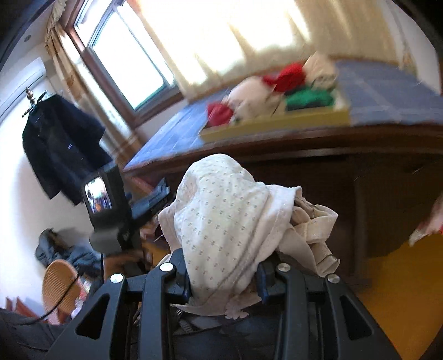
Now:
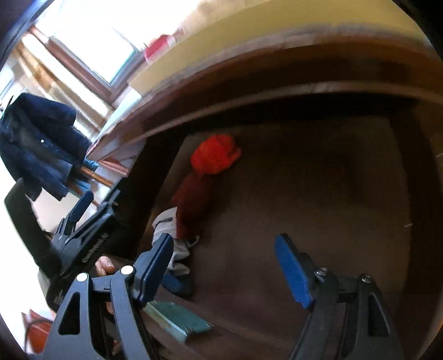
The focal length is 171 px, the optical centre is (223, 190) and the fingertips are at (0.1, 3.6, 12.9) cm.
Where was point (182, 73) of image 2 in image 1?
[231, 140]
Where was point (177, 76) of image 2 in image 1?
[226, 141]
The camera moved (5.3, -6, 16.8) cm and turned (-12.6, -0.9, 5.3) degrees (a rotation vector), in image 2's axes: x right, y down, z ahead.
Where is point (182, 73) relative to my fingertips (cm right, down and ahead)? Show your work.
Same point in image 1: (231, 140)
Lens distortion: too large to triangulate
Depth ≈ 12.8 cm
Right of the camera ≈ -3.8 cm
Down from the camera ≈ -10.9 cm
Offset = (right, down, depth) − fingertips = (-3.8, -10.9, 12.8) − (0.1, 3.6, 12.9) = (-3.9, -14.5, -0.1) cm
If I closed now, would that point be between the fingertips? no
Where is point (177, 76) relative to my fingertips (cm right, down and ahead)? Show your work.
Same point in image 1: (226, 141)
Lens distortion: too large to triangulate
Depth ≈ 13.2 cm
Right of the camera ≈ -4.4 cm
Down from the camera ≈ -10.9 cm
Offset = (right, down, depth) − fingertips = (-4.4, -10.9, 13.2) − (0.1, 3.6, 12.9) = (-4.5, -14.5, 0.3) cm
If I closed now, would that point be between the fingertips? no
